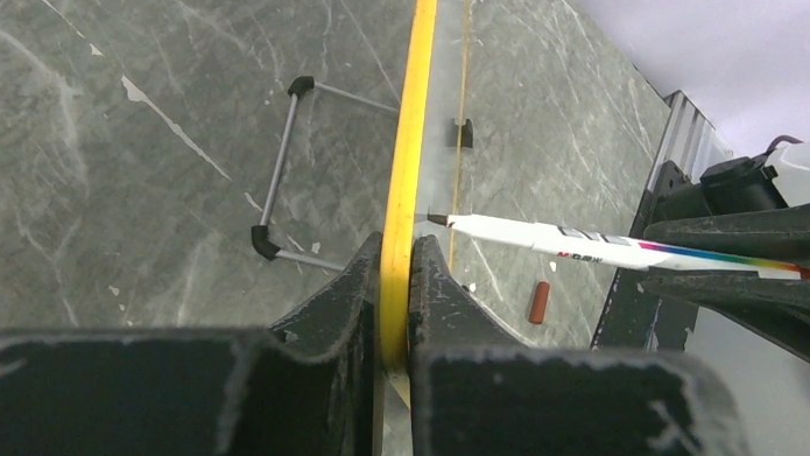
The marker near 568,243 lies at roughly 0.162 m from the camera.
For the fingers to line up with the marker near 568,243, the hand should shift 0.052 m right.
